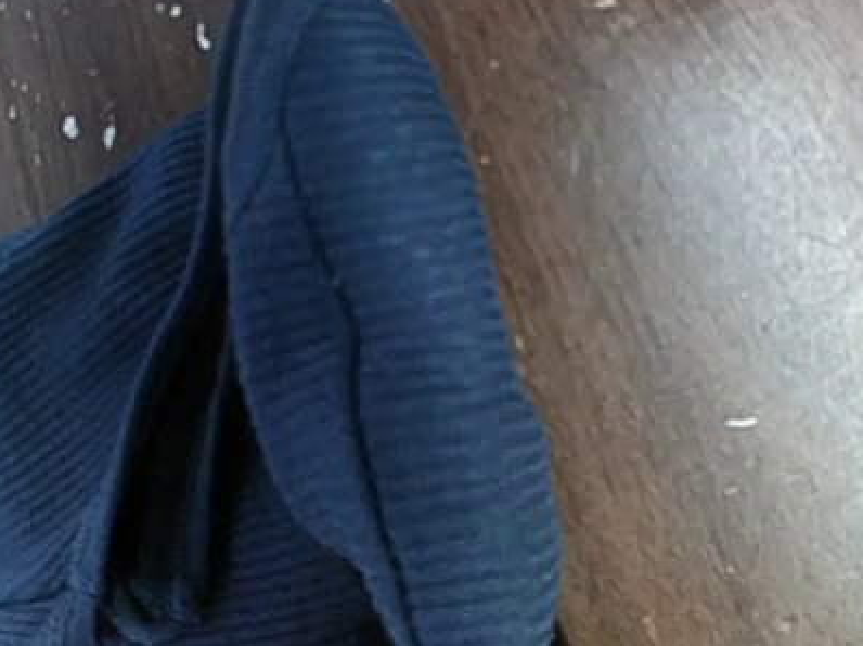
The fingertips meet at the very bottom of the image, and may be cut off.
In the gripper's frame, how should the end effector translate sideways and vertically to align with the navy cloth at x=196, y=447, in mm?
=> left by 39 mm; up by 26 mm
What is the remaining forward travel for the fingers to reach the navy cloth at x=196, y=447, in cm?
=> 0.8 cm
